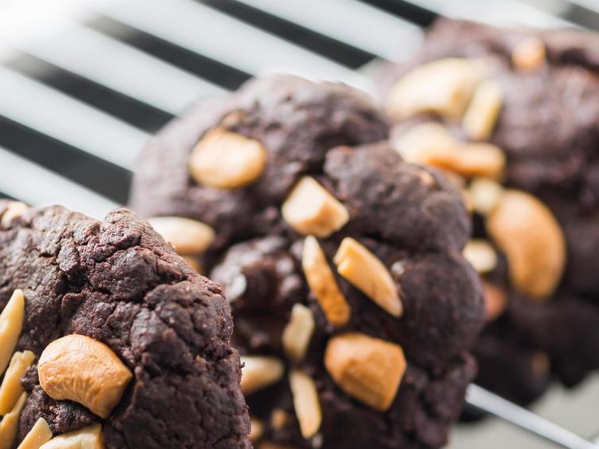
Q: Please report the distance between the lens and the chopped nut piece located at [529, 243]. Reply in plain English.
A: The chopped nut piece located at [529, 243] is at a depth of 32.7 centimeters.
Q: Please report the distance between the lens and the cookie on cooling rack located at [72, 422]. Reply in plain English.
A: The cookie on cooling rack located at [72, 422] is at a depth of 27.0 centimeters.
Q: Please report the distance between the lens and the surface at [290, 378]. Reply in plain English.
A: The surface at [290, 378] is at a depth of 30.4 centimeters.
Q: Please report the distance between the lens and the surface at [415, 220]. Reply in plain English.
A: The surface at [415, 220] is at a depth of 29.8 centimeters.
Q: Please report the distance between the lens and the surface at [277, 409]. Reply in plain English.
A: The surface at [277, 409] is at a depth of 30.6 centimeters.
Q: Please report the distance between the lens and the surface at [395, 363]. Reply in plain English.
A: The surface at [395, 363] is at a depth of 29.9 centimeters.
